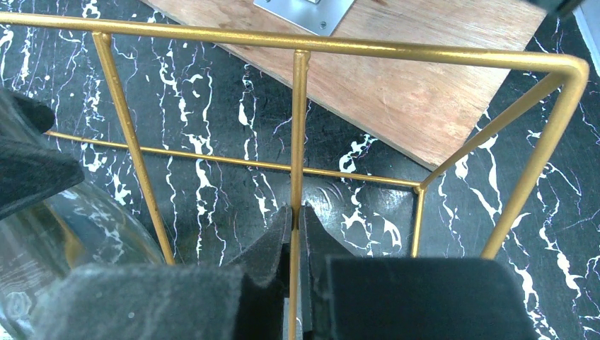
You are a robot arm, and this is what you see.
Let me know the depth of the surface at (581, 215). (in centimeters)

about 26.1 cm

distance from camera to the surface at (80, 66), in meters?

about 0.383 m

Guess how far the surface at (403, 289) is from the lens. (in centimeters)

about 3.2 cm

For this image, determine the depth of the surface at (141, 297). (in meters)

about 0.032 m

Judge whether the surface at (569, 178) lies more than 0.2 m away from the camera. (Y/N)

Y

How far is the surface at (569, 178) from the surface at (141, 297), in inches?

about 13.7 in

